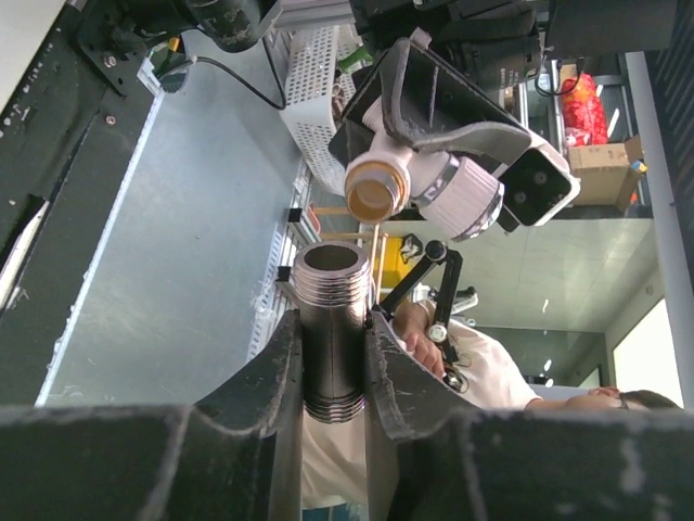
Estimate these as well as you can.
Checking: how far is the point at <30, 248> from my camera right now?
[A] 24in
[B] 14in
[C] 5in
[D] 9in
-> B
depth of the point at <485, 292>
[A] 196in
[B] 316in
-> A
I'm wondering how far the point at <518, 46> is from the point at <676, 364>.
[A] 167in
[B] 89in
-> A
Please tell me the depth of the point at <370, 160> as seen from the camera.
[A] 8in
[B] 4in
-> A
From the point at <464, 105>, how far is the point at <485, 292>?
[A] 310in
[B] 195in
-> B
